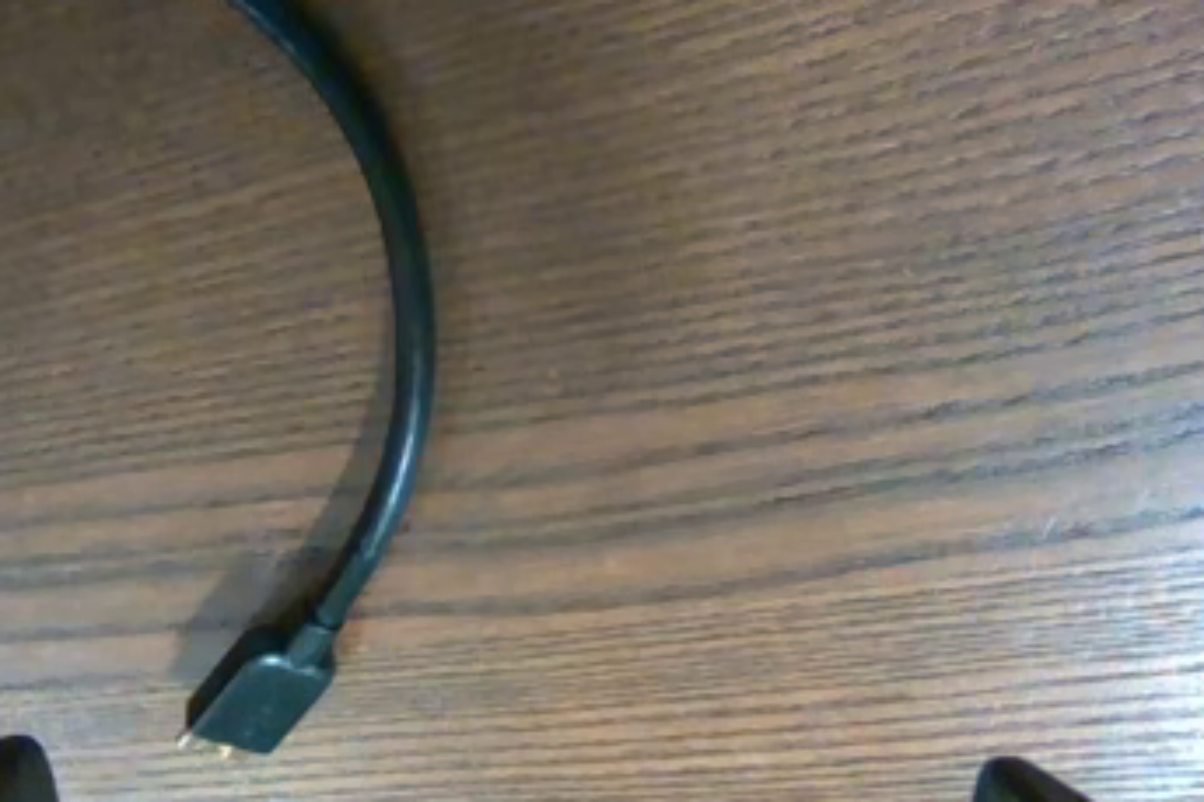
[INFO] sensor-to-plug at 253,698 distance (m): 0.179
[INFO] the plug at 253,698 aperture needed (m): 0.015
